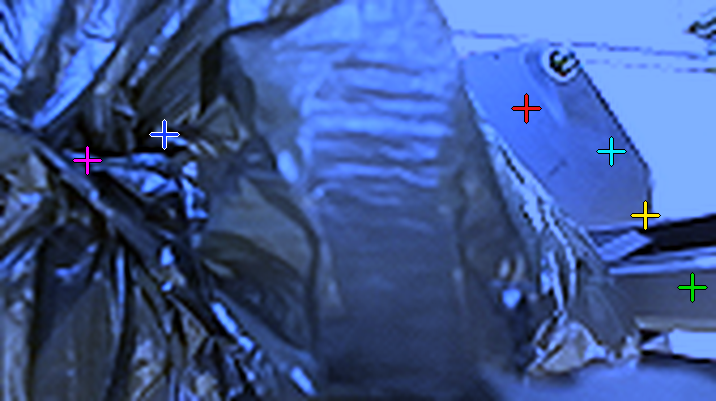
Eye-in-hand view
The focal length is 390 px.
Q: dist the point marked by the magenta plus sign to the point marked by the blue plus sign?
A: 2.6 centimeters
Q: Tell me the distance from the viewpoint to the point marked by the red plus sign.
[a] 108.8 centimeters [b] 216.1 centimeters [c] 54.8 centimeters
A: [c]
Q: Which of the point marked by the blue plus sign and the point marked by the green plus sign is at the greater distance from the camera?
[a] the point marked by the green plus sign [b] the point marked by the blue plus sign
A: [a]
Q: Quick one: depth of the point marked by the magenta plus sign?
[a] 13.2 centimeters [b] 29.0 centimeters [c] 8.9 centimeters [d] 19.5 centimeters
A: [a]
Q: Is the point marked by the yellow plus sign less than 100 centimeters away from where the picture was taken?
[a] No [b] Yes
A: [b]
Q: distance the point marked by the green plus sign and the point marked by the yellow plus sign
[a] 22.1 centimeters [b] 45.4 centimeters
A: [b]
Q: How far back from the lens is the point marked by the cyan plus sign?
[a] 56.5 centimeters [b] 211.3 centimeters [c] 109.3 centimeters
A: [a]
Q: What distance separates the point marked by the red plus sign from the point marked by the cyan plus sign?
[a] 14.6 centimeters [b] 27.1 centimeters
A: [a]
